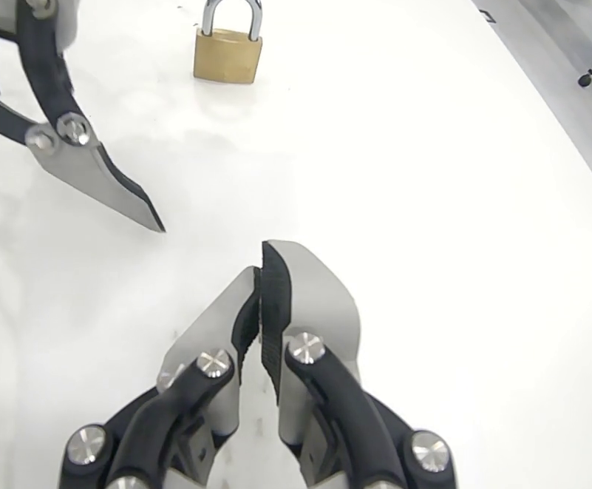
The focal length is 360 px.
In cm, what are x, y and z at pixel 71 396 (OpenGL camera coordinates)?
(-9.9, -6.8, -14.0)

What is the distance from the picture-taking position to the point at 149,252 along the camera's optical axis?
0.600 feet

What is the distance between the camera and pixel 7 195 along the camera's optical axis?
0.562 ft

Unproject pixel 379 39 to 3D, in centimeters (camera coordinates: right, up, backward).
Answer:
(7.8, 19.0, -34.4)

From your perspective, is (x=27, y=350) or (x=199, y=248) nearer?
(x=27, y=350)

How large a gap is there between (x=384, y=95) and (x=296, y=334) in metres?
0.274

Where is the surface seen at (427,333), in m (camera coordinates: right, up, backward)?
(0.078, -0.052, -0.216)

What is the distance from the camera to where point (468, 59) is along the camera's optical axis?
0.377 meters

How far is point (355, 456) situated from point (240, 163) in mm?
195

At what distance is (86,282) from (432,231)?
0.721ft

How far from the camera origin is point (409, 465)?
6.9cm

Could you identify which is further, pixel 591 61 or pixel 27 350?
pixel 591 61

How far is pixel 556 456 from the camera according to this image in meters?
0.207

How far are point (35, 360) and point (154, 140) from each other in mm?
145

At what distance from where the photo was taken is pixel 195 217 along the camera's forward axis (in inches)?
7.93

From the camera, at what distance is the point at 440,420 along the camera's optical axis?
7.62 inches

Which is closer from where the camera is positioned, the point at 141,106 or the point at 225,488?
the point at 225,488

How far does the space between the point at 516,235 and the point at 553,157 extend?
12.0 cm

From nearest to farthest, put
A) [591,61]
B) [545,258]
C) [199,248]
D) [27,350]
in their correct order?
[27,350] → [199,248] → [545,258] → [591,61]

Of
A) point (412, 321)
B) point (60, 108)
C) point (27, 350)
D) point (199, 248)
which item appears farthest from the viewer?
point (412, 321)

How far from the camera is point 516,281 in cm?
25.9

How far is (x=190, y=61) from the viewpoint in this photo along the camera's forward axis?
0.848ft

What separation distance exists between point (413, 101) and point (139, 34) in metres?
0.227
